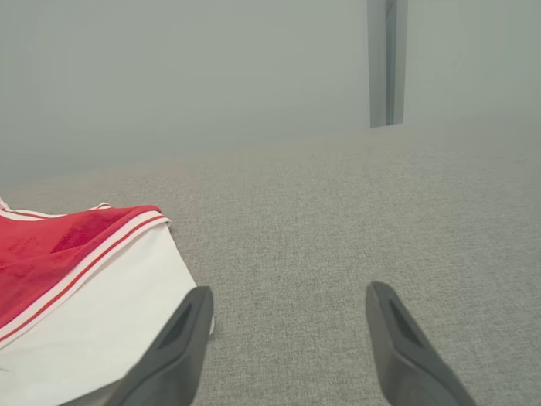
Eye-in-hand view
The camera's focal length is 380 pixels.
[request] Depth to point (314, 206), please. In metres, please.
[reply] 0.296 metres
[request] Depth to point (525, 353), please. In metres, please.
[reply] 0.164 metres
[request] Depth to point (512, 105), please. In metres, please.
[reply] 0.745 metres
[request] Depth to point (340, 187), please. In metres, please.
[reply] 0.319 metres
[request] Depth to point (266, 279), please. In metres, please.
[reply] 0.229 metres
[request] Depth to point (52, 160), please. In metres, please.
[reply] 0.808 metres
